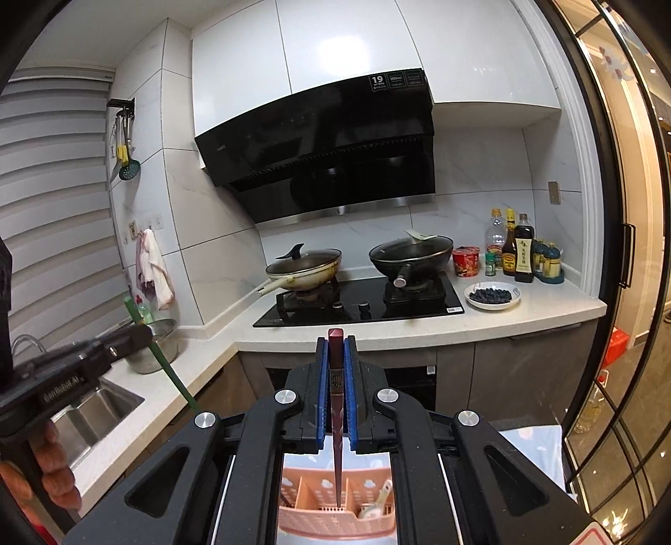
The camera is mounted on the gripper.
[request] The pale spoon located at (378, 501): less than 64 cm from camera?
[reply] Yes.
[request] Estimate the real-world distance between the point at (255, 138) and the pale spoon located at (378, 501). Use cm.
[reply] About 106.5 cm.
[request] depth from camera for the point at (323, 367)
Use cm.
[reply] About 9.6 cm.
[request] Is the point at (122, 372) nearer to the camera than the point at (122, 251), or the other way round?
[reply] The point at (122, 372).
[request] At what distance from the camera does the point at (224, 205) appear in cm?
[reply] About 106.9 cm.
